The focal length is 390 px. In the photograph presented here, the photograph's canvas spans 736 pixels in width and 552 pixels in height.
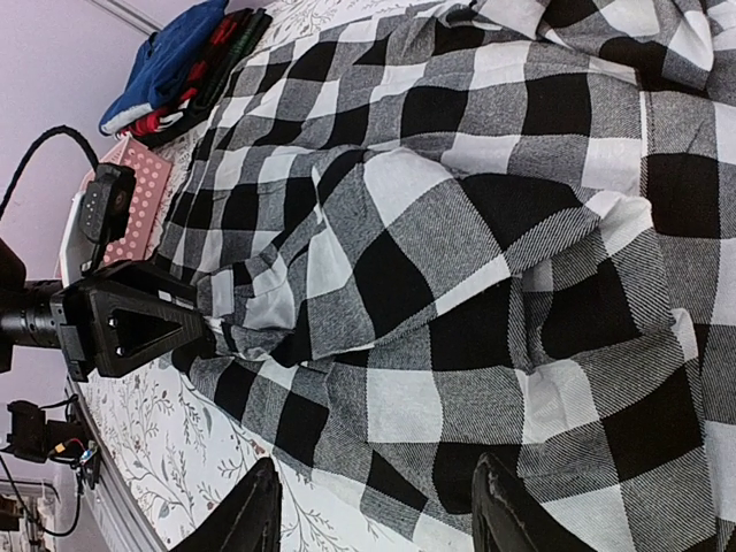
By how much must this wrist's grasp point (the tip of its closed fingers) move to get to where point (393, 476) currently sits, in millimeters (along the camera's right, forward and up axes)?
(11, 85, -49)

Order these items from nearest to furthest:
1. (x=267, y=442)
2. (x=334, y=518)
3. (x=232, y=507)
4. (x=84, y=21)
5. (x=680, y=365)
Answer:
(x=232, y=507), (x=680, y=365), (x=334, y=518), (x=267, y=442), (x=84, y=21)

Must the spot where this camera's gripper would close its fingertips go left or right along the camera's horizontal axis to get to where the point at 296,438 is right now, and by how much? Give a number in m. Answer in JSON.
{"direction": "left", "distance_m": 0.045}

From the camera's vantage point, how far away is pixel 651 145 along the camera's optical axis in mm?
148

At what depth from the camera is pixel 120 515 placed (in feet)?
1.209

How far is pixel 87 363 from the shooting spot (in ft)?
0.699

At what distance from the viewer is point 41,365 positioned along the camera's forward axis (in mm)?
594

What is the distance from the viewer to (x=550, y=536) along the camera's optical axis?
0.054 m

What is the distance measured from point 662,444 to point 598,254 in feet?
0.268

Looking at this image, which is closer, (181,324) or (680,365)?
(680,365)

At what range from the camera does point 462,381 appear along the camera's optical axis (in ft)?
0.536

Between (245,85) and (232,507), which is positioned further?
(245,85)

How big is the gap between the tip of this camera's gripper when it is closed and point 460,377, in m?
0.080

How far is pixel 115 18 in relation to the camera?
57.6 cm

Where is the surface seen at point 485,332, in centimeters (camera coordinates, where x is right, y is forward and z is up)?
(4.6, 15.1, -2.4)

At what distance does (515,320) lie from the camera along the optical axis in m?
0.143

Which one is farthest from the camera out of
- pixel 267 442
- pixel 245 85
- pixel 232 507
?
pixel 245 85

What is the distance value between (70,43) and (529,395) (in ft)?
2.980

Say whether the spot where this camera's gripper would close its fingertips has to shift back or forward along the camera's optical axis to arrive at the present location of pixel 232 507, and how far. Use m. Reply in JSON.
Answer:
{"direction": "back", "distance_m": 0.026}

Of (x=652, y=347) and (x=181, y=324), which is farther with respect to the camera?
(x=181, y=324)

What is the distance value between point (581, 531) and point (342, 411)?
13.0 cm

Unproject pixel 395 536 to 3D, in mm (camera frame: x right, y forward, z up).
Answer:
(14, 179, -142)

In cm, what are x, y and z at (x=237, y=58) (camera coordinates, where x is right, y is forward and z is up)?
(-17.6, 44.8, 28.7)

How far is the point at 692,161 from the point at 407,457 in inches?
7.71

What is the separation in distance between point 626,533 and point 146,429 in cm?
43.7

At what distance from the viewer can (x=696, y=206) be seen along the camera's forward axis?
0.426 feet
